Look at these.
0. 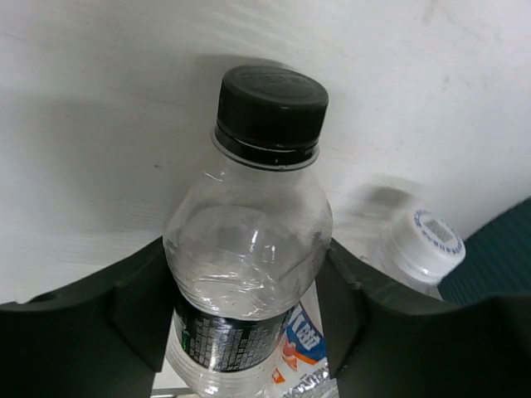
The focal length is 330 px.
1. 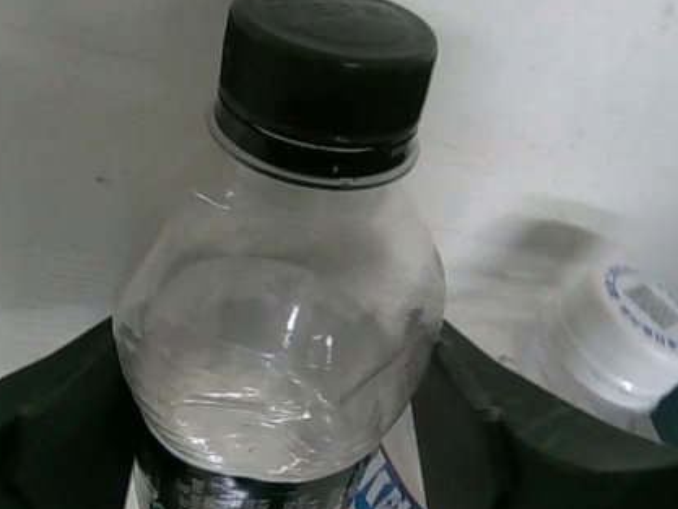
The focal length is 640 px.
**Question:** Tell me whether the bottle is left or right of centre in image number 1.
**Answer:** Right

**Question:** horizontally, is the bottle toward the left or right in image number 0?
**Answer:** Right

